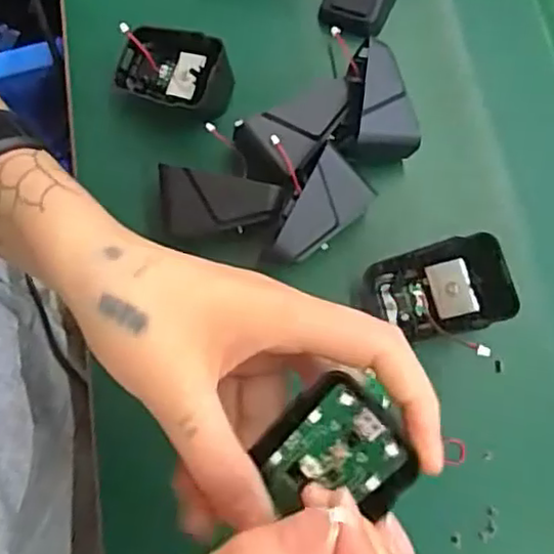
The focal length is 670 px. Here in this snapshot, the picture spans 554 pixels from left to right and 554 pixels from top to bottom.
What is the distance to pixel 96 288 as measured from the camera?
25.2 centimetres

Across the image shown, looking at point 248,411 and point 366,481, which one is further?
point 248,411

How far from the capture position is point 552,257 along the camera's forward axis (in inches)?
16.10

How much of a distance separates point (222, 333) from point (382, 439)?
6.5cm

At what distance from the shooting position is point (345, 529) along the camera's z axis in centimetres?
21.0

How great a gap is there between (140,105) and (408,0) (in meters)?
0.185

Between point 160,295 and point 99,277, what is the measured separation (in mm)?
25

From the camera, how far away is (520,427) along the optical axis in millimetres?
413

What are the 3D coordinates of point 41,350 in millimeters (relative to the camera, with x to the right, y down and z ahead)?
(-148, 44, 428)

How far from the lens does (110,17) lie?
1.323 feet

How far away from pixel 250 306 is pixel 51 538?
9.37 inches

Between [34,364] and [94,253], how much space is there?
0.628ft

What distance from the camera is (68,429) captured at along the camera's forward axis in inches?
16.15

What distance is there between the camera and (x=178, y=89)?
15.11 inches

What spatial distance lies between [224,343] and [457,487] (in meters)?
0.221

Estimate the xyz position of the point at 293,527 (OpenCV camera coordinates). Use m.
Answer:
(0.004, 0.072, 0.213)

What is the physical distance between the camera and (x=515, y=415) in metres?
0.415

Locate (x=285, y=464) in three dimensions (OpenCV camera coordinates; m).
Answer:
(0.002, 0.064, 0.253)

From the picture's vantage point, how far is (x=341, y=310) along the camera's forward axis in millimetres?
251
